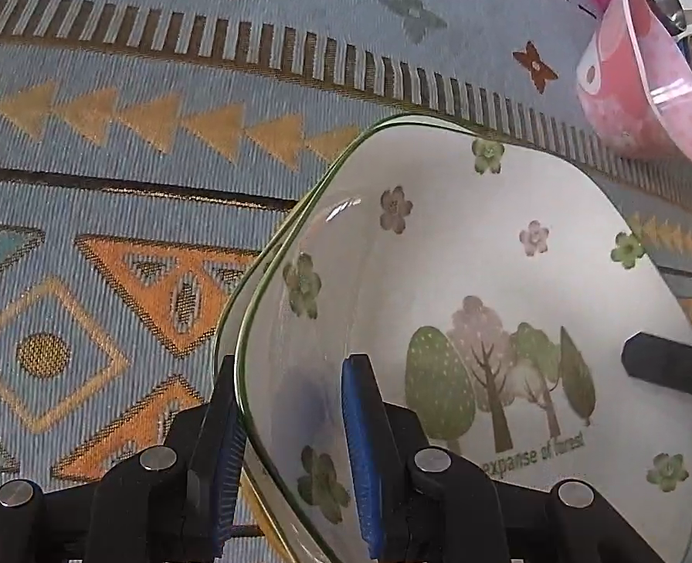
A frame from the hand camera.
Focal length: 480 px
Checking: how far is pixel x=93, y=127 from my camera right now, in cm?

15.6 cm.

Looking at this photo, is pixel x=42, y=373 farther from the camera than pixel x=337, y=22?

No.

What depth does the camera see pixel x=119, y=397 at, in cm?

14.9 cm.

